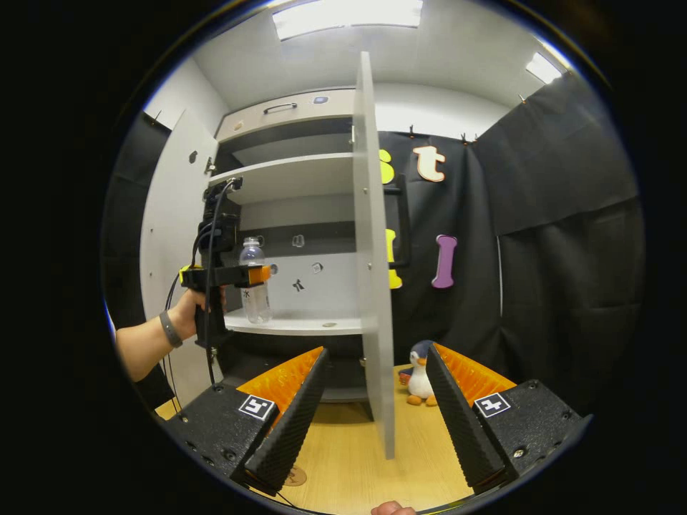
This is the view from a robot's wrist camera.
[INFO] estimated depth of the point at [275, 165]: 19 inches
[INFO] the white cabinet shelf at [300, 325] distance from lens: 19 inches
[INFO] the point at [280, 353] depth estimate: 26 inches
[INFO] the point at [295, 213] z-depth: 30 inches
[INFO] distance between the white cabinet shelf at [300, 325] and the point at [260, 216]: 20 inches
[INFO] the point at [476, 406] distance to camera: 2 inches
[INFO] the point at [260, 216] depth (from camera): 30 inches
